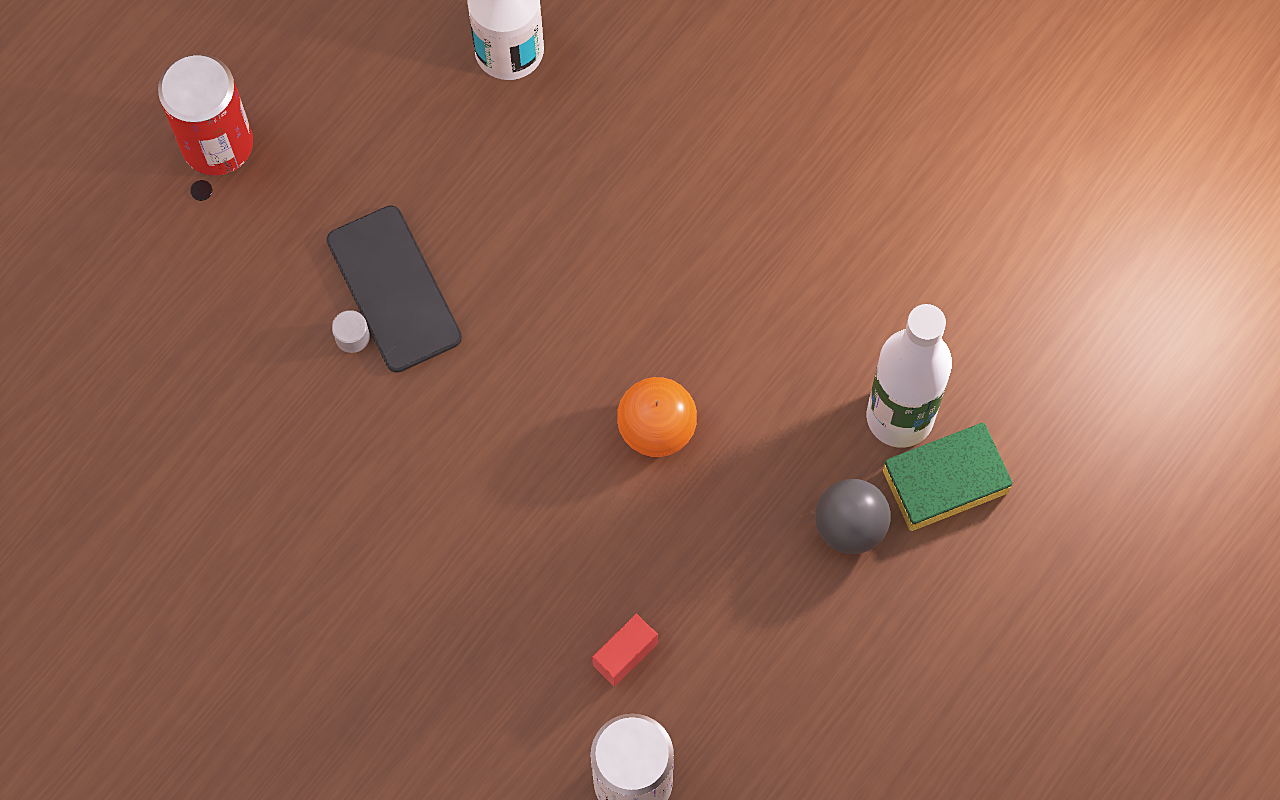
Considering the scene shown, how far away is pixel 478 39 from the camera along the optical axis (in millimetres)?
2315

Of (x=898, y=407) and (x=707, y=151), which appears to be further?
(x=707, y=151)

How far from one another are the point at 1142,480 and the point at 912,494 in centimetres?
20.7

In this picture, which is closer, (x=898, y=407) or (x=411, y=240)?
(x=898, y=407)

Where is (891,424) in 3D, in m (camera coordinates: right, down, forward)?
(0.215, 0.021, 2.200)

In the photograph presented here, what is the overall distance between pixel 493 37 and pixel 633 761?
672mm

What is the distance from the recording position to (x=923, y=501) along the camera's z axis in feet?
7.234

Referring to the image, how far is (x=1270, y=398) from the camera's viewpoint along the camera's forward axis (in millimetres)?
2263

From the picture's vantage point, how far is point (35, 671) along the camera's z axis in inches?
86.16

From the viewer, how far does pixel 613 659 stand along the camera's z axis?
215.3cm

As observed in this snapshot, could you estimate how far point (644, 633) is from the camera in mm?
2161

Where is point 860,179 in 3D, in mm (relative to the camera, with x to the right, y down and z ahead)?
(200, -200, 2334)

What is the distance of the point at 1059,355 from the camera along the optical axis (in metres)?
2.277

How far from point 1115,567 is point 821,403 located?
0.955 ft

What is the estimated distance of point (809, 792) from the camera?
7.058ft

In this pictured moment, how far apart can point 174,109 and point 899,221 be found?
0.651 m
